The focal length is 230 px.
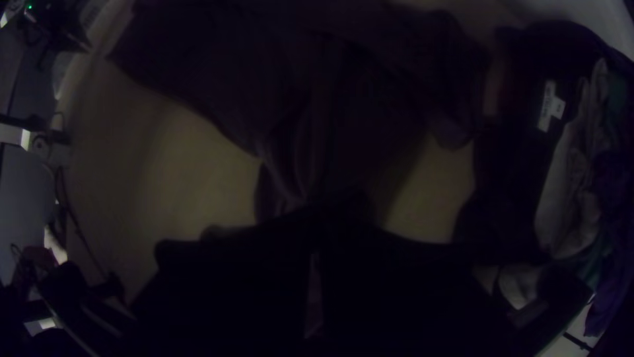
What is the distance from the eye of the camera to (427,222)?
0.633ft

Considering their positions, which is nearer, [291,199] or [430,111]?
[291,199]

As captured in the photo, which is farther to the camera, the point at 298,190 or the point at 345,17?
the point at 345,17

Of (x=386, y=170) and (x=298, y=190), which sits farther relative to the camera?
(x=386, y=170)

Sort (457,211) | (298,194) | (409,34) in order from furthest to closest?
(409,34)
(457,211)
(298,194)

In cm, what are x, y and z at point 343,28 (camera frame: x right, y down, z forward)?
(2.9, -14.1, 23.2)

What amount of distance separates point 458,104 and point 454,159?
59mm

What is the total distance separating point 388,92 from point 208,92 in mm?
200

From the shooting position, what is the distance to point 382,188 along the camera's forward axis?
0.665 ft

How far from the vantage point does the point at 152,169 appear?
9.17 inches

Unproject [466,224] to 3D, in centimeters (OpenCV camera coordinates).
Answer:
(14.6, 7.1, 17.9)

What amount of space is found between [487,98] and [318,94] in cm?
19.5

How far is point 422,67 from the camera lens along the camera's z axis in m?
0.22

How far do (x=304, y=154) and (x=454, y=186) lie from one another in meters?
0.15

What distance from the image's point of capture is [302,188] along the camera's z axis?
0.15m

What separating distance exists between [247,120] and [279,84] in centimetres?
4.9

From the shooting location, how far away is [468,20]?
218mm

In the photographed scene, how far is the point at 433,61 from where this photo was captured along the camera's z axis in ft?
0.71

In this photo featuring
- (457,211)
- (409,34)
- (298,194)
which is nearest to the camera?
(298,194)

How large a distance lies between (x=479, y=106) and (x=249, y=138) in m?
0.25

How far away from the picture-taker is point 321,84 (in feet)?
0.72

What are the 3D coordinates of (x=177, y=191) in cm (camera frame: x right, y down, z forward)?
(-16.2, 4.6, 22.5)

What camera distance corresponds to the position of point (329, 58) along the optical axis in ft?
0.73
